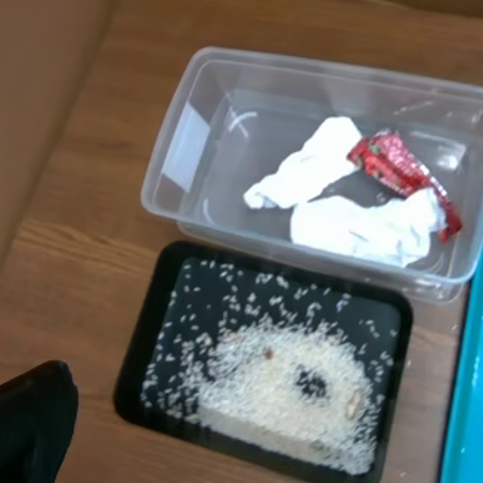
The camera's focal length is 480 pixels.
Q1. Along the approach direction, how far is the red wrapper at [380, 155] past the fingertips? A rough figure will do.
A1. 0.41 meters

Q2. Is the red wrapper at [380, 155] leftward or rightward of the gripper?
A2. Right

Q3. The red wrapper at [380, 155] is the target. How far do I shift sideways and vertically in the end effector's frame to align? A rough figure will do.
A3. 0.08 meters right, 0.09 meters down

